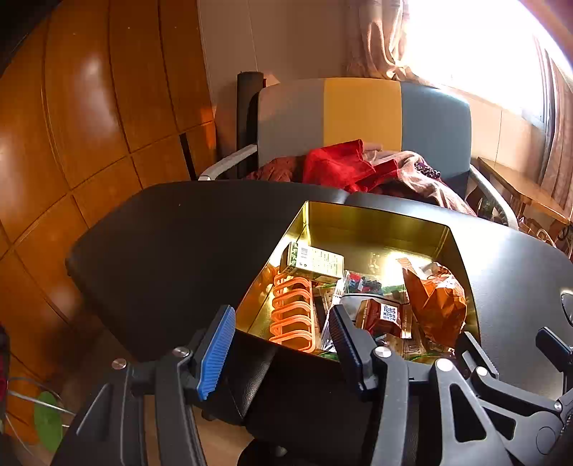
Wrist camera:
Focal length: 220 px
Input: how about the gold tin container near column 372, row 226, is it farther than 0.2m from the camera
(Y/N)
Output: Y
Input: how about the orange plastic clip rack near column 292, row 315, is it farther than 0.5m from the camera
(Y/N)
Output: N
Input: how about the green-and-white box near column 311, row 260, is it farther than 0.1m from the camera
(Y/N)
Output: Y
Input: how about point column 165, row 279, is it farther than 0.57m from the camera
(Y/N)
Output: N
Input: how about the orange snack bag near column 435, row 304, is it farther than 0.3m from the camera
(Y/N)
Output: N
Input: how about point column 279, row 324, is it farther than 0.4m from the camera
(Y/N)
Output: N
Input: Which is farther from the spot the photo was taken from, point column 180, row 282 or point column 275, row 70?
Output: point column 275, row 70
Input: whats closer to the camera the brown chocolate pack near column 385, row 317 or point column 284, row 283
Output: brown chocolate pack near column 385, row 317
